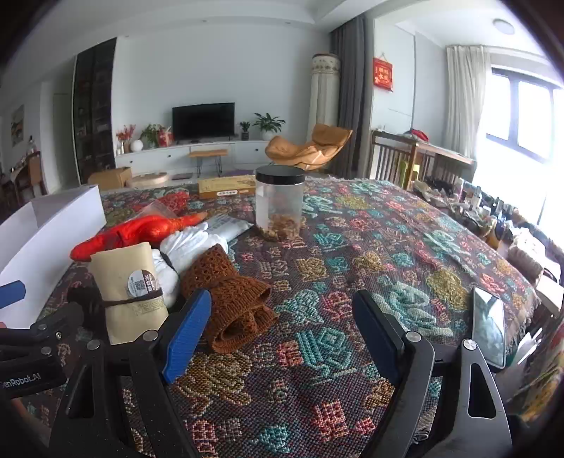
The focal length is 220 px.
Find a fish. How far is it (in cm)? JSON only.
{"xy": [137, 229], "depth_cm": 25.1}
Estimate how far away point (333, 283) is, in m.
0.29
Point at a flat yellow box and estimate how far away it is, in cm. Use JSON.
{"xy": [226, 186], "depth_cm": 57.1}
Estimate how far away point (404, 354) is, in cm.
6.1
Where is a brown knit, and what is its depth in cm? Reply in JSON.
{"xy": [233, 298], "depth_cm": 19.6}
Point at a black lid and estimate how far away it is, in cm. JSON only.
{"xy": [280, 174], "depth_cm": 33.5}
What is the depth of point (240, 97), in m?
2.53
